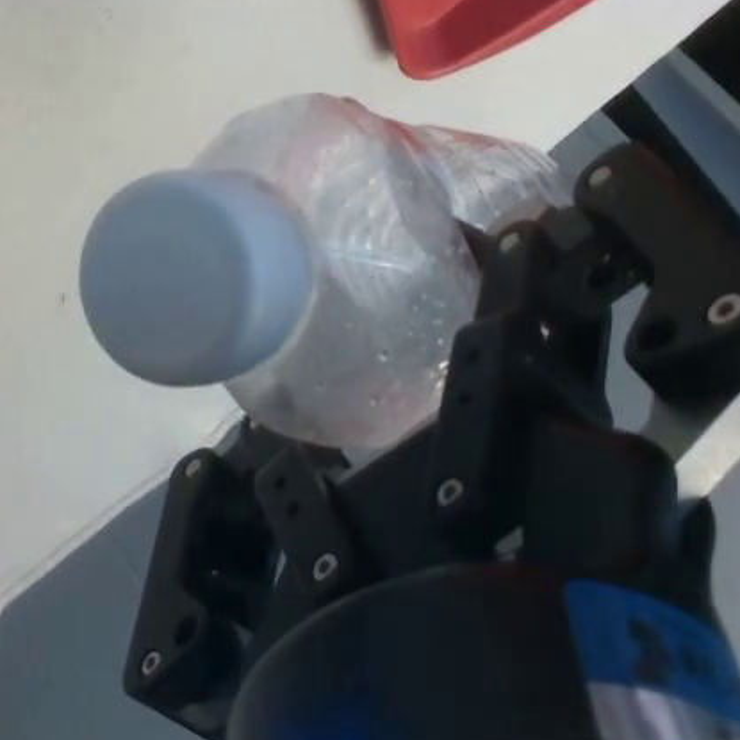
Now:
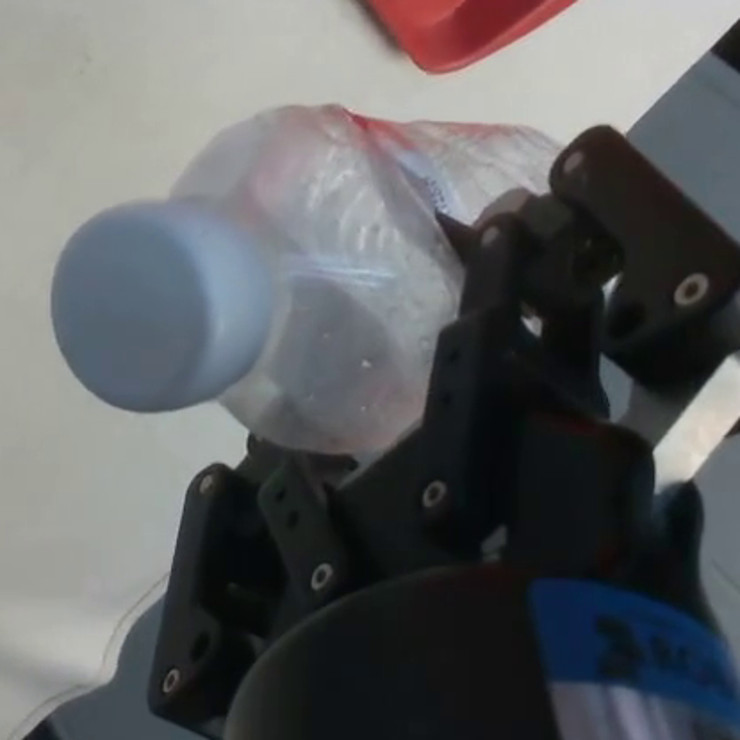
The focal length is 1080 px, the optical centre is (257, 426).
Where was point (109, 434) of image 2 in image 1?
[31, 409]
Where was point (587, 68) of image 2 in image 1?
[529, 94]
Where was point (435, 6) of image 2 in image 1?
[425, 13]
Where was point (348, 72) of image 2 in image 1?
[334, 67]
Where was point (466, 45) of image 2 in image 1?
[449, 53]
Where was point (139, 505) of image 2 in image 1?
[41, 484]
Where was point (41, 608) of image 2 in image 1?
out of view
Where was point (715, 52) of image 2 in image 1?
hidden
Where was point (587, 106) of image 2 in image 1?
[520, 130]
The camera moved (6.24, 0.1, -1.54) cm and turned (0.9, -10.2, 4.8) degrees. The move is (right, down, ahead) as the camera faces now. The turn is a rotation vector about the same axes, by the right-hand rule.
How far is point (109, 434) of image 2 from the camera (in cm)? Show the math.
In image 1: (31, 409)
Lens distortion: small
Without the rotation = (31, 409) rotated by (-0.9, 10.2, -4.8) degrees = (226, 437)
Parallax in x = 226 - 109 = 117 px
Pixels from centre = 226 - 257 = -31 px
Depth = (focal length × move right - pixels from centre × move ahead) / parallax = (1080 × 6.24 - (-31) × (-1.54)) / 117 = (6739.2 - 47.74) / 117 = 6691.46 / 117 = 57.2 cm
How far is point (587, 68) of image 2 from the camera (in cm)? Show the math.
In image 1: (529, 94)
Lens distortion: small
Without the rotation = (529, 94) rotated by (-0.9, 10.2, -4.8) degrees = (713, 62)
Parallax in x = 713 - 587 = 126 px
Pixels from centre = 713 - 257 = 456 px
Depth = (focal length × move right - pixels from centre × move ahead) / parallax = (1080 × 6.24 - 456 × (-1.54)) / 126 = (6739.2 - (-702.24)) / 126 = 7441.44 / 126 = 59.1 cm
